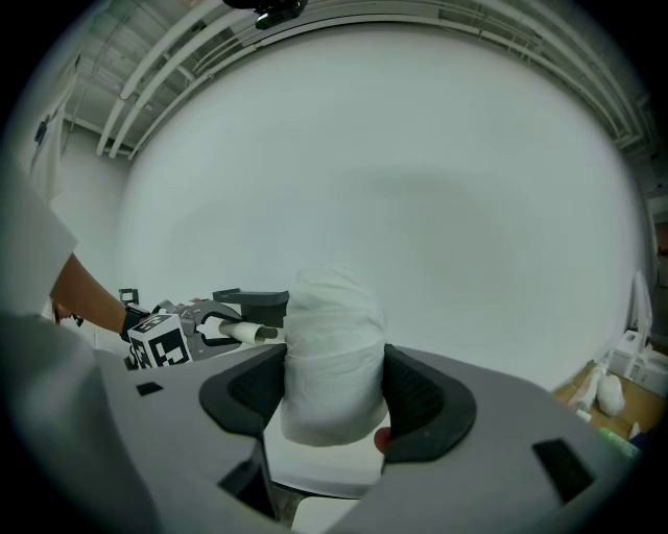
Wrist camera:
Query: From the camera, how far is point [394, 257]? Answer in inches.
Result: 12in
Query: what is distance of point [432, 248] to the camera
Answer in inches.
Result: 11in
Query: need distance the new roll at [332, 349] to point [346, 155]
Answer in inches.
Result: 16in
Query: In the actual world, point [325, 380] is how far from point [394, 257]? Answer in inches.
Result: 11in
